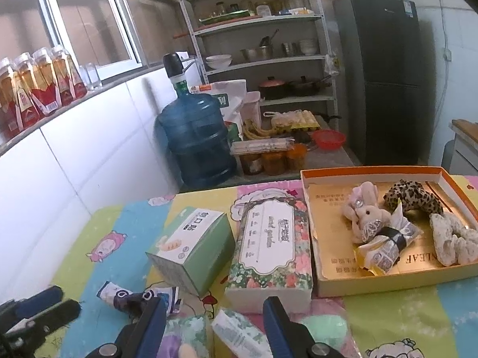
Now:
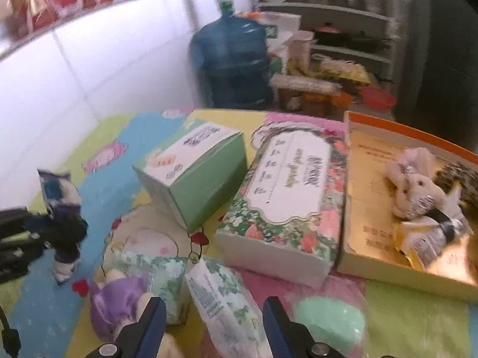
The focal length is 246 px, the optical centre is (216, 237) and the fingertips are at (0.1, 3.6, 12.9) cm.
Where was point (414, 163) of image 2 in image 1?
[361, 198]
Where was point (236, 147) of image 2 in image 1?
[223, 225]
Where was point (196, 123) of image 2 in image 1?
[187, 210]
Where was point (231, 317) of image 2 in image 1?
[252, 341]
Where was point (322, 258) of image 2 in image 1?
[303, 289]
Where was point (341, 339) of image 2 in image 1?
[333, 339]
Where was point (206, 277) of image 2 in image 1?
[227, 320]
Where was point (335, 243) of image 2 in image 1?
[310, 276]
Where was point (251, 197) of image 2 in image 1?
[244, 260]
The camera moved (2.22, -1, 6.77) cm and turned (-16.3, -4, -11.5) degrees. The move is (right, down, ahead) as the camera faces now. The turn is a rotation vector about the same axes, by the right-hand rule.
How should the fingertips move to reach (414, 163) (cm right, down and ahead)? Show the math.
In image 1: (361, 198)
Lens distortion: too large to triangulate
Depth: about 18.7 cm
Right of the camera: about 21.0 cm
Down from the camera: about -7.8 cm
From the fingertips = (right, down, depth) - fingertips = (21.0, -7.8, 18.7) - (0.1, 3.6, 12.9) = (20.9, -11.4, 5.8) cm
If I closed now, would that point be between the fingertips? no
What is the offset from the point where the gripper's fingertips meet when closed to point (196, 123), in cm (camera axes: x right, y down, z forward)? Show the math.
In image 1: (187, 210)
Lens distortion: too large to triangulate
Depth: about 23.6 cm
Right of the camera: about -2.1 cm
Down from the camera: about -11.9 cm
From the fingertips = (right, down, depth) - fingertips = (-2.1, -11.9, 23.6) - (0.1, 3.6, 12.9) = (-2.2, -15.5, 10.7) cm
If I closed now, would that point be between the fingertips? no
